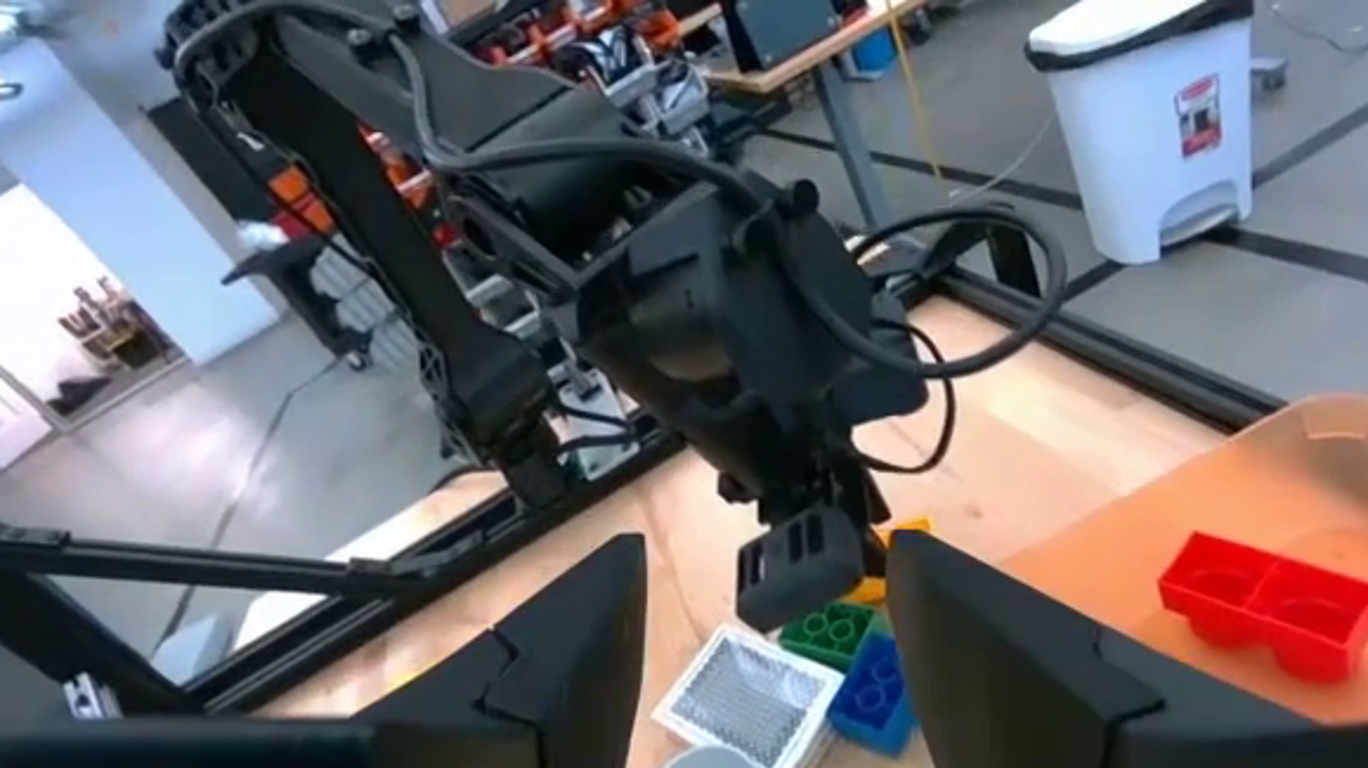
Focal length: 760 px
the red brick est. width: 3.7 cm
